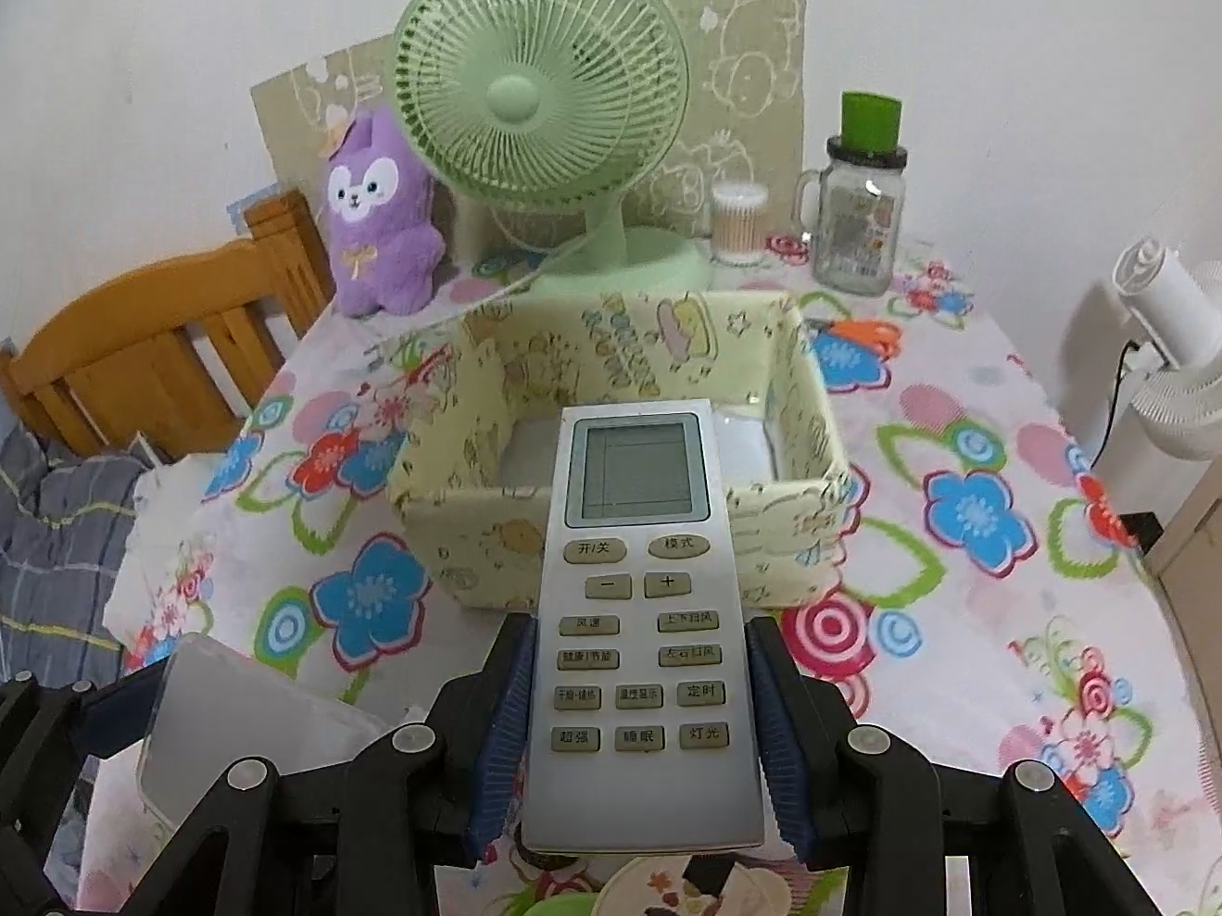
Question: With y measured downward from the top of the image, whose center has the lower y number, the light green desk fan at (x=540, y=67) or the white air-conditioner remote at (x=643, y=757)?
Answer: The light green desk fan

Question: Towing the light green desk fan at (x=540, y=67) and the white air-conditioner remote at (x=643, y=757) away from the lens together, is the light green desk fan at (x=540, y=67) the trailing one?
Answer: No

